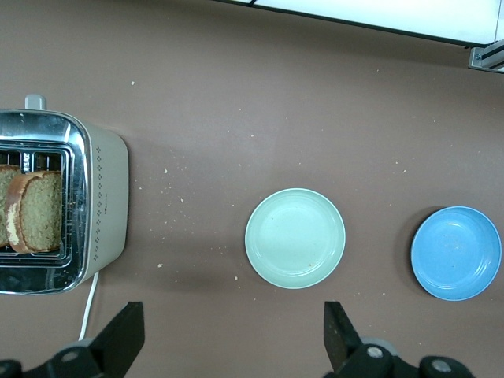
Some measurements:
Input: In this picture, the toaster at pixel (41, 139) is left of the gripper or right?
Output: Left.
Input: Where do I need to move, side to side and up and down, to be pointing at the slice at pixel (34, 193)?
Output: 26.3 centimetres left, then 4.2 centimetres up.
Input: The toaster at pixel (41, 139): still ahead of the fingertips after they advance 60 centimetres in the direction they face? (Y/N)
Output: N.
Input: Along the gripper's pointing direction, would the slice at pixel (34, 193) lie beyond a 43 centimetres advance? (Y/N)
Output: N.
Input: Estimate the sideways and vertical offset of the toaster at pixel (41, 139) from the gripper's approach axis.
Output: 26.9 centimetres left, then 11.0 centimetres up.
